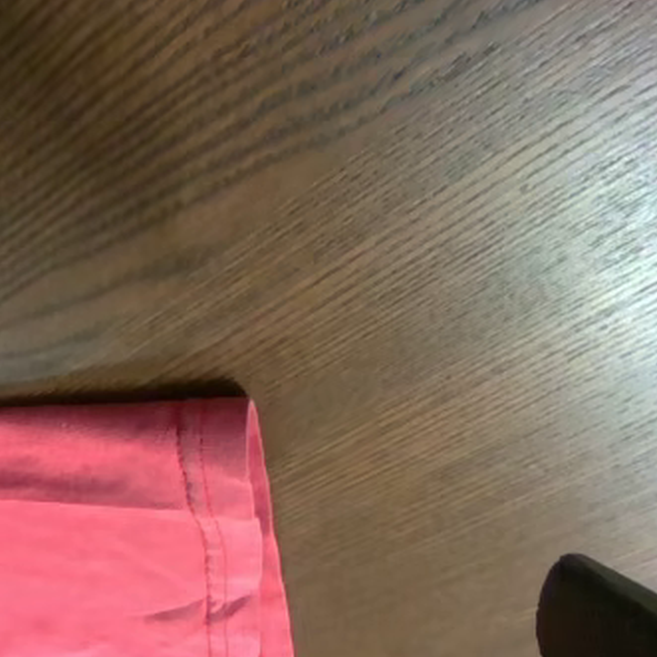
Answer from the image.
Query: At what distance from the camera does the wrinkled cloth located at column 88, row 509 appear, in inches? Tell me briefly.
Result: Estimated at 8.0 in.
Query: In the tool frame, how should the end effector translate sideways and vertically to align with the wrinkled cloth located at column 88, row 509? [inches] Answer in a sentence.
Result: It's 2.0 in left and 2.3 in down.
